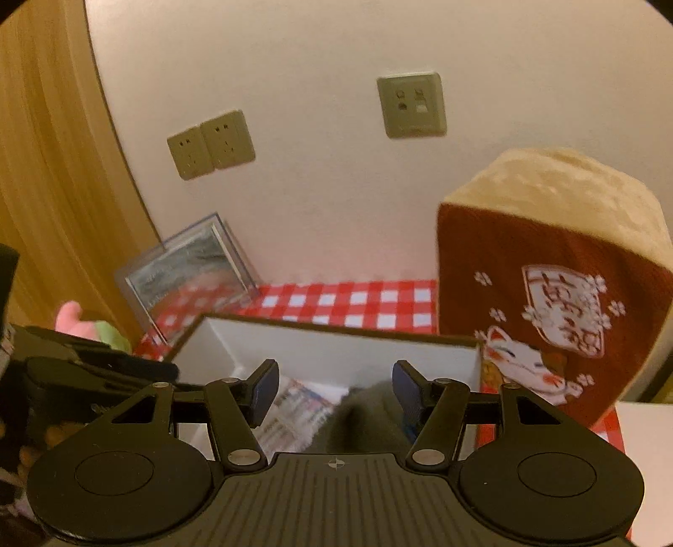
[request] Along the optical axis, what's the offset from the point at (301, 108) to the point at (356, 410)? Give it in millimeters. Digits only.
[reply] -138
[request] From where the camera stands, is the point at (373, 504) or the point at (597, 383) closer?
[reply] point at (373, 504)
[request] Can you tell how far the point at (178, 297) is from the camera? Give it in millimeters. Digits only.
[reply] 500
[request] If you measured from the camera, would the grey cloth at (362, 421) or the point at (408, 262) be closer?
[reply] grey cloth at (362, 421)
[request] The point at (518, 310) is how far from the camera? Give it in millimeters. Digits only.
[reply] 249
